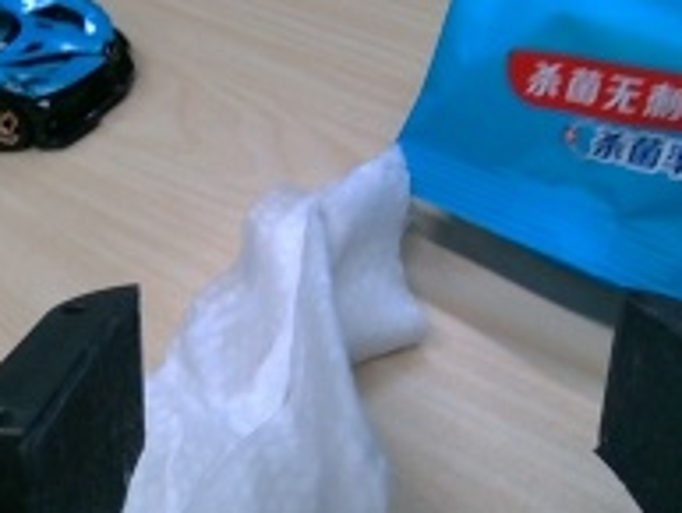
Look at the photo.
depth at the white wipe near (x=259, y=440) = 12.8 cm
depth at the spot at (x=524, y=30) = 15.7 cm
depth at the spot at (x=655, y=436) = 9.0 cm
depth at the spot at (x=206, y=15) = 28.5 cm
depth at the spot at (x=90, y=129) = 24.1 cm
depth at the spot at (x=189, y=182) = 21.8 cm
